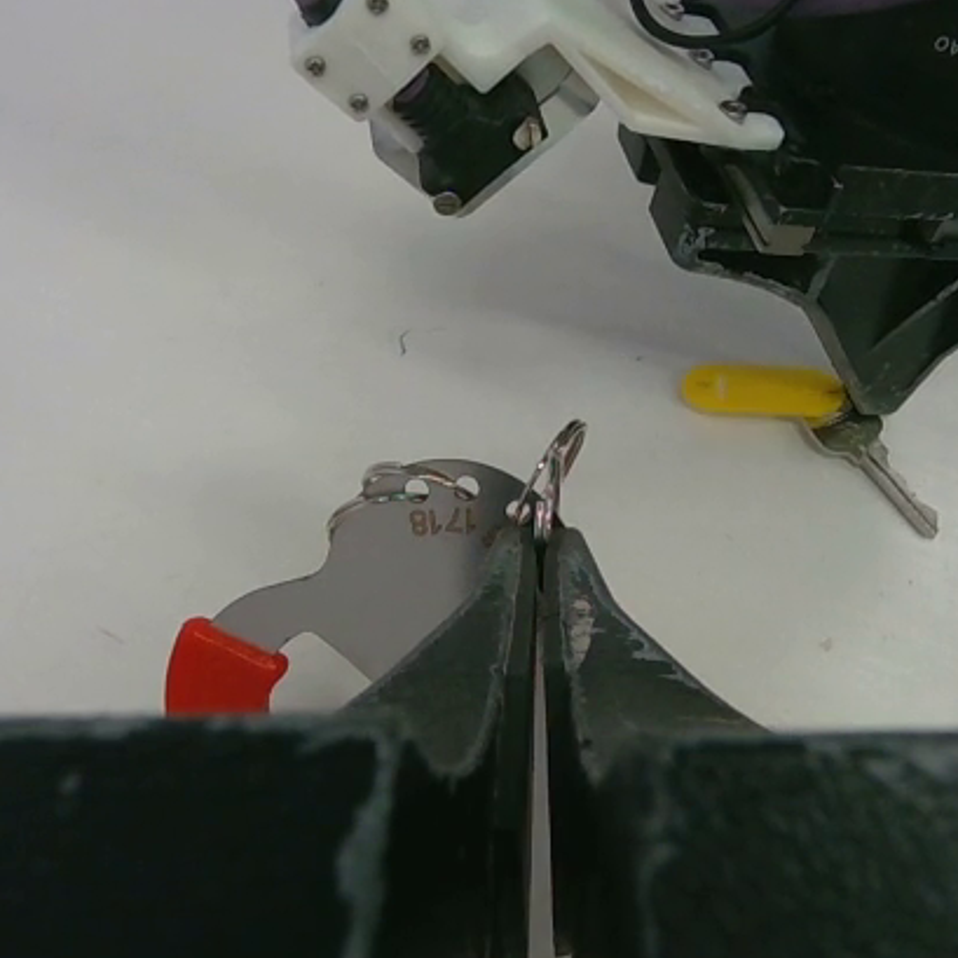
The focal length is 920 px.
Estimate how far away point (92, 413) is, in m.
0.288
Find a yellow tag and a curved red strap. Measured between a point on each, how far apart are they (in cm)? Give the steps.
Yellow tag: at (720, 389), depth ≈ 27.5 cm
Curved red strap: at (221, 675), depth ≈ 17.0 cm
Offset across the image ≈ 12.6 cm
Depth offset = 27.5 - 17.0 = 10.5 cm
Total distance = √(offset across the image² + depth offset²) = √(12.6² + 10.5²) = 16.4 cm
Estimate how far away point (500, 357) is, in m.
0.294
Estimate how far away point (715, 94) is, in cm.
16.7
